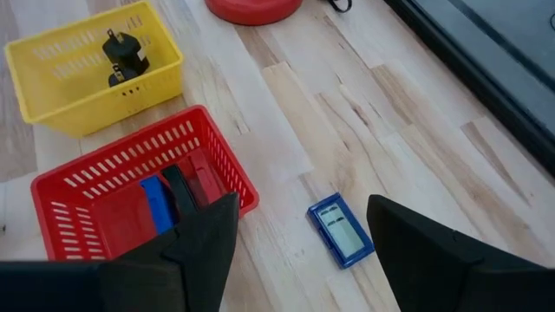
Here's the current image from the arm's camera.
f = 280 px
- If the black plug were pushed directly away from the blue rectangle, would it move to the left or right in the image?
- Left.
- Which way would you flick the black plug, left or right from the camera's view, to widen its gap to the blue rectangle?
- Left.
